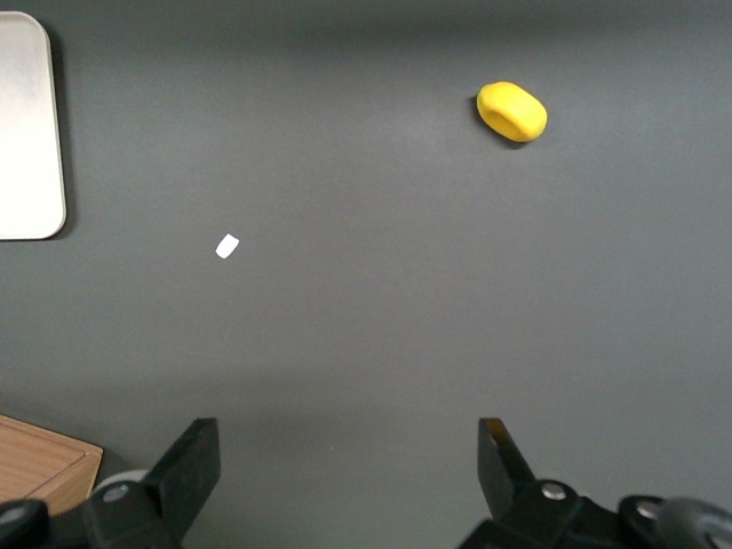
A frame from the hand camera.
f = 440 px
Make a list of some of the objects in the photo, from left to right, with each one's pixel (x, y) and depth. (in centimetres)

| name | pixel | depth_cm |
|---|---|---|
| small white rectangular piece | [32, 203] | 54.4 |
| brown wooden box | [60, 470] | 51.3 |
| small white rectangular piece | [229, 243] | 55.1 |
| yellow lemon | [504, 106] | 49.8 |

